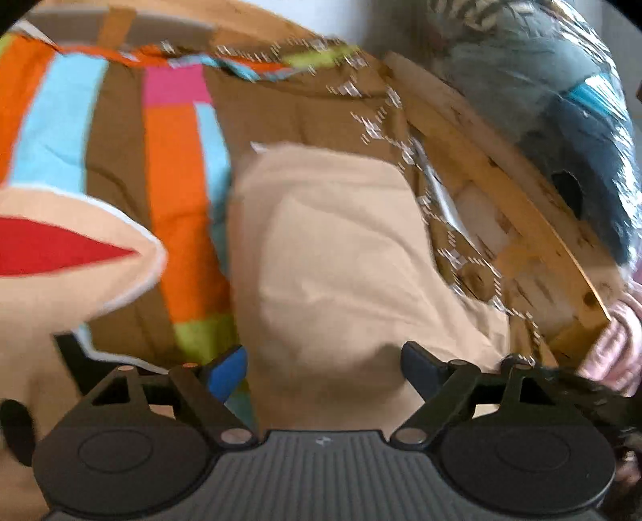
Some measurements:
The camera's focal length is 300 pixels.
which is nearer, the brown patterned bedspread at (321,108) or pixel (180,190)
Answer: pixel (180,190)
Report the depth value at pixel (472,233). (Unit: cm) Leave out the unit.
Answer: 49.2
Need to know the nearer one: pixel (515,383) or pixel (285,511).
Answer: pixel (285,511)
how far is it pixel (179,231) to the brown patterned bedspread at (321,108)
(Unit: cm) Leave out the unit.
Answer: 27.9
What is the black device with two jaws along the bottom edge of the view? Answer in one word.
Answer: Gripper
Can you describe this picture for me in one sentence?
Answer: A black gripper reaches over a plain beige piece of cloth lying on a colorful patterned fabric with brown, orange and blue areas, with a wooden frame and a shiny, crinkled bundle behind it.
